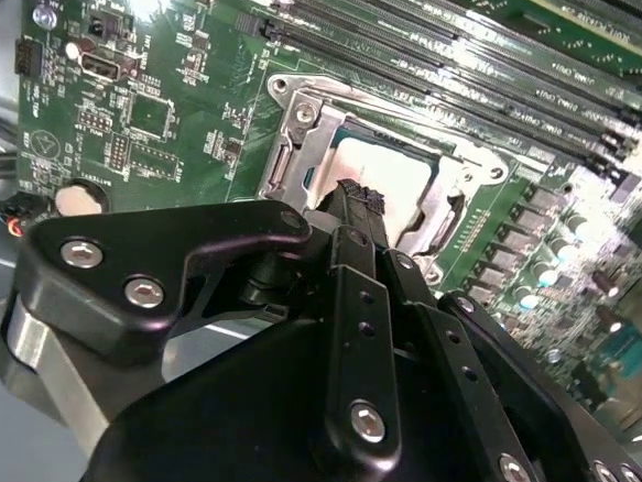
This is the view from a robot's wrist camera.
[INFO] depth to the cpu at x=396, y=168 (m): 0.172
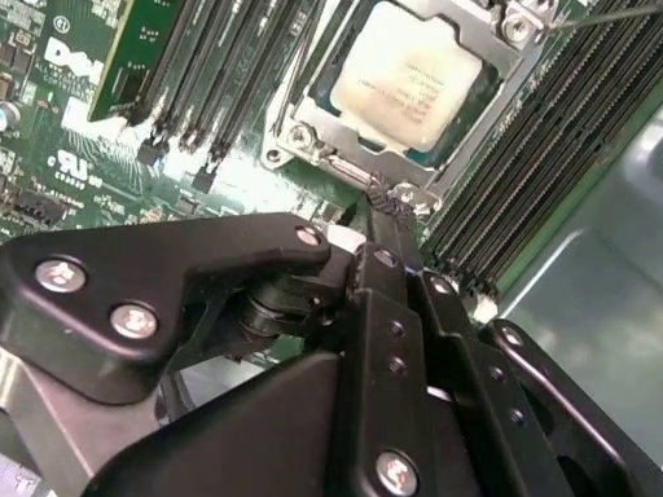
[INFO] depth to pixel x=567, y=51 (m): 0.181
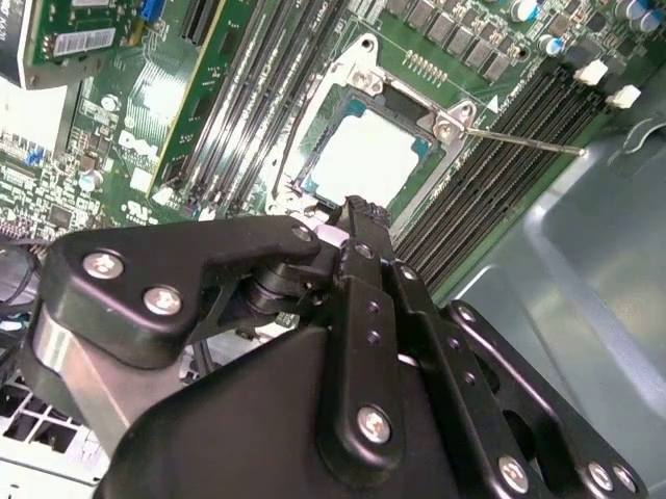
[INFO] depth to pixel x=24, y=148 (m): 0.209
